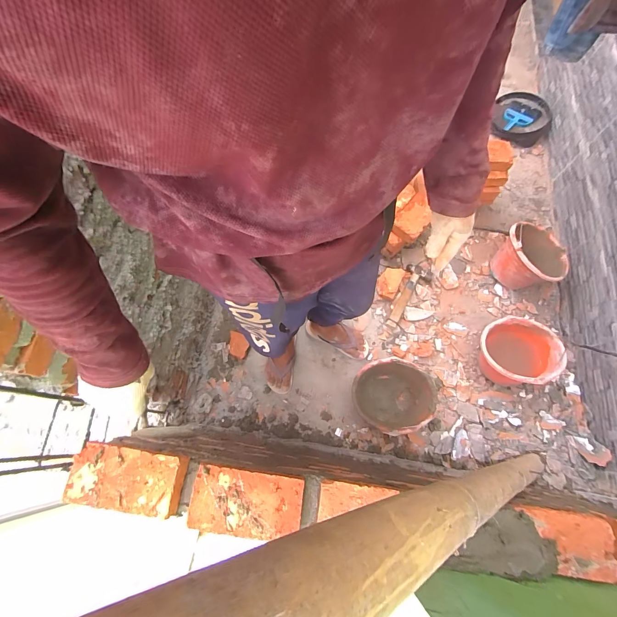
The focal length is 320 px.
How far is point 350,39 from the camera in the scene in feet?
0.545

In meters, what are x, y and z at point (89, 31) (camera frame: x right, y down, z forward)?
(-0.082, -0.104, 0.120)

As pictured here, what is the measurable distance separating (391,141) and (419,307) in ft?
3.605

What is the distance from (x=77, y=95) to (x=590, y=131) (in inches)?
71.24

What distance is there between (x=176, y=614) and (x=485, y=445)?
4.079 feet

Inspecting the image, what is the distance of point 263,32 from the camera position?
0.130m

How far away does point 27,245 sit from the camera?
294mm

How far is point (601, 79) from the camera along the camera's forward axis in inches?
50.48

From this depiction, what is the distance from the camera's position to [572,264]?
127.6 centimetres

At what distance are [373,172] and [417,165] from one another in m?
0.052

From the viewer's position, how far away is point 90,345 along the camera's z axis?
1.290ft

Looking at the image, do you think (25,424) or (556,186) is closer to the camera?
(25,424)

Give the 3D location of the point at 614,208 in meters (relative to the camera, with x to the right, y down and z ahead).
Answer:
(1.076, -0.352, 1.132)

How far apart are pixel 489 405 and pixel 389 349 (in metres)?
0.387

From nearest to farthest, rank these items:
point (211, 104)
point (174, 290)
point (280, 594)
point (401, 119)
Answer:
point (280, 594), point (211, 104), point (401, 119), point (174, 290)

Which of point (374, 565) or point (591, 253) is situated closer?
point (374, 565)

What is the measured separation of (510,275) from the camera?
1.252m

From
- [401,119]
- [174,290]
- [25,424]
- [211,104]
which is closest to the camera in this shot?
[211,104]

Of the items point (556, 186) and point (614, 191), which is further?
point (556, 186)

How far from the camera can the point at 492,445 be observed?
3.588 feet

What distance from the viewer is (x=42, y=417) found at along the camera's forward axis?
112.4cm

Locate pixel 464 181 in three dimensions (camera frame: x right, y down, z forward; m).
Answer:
(0.221, -0.180, 0.456)

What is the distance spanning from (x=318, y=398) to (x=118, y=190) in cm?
99.2
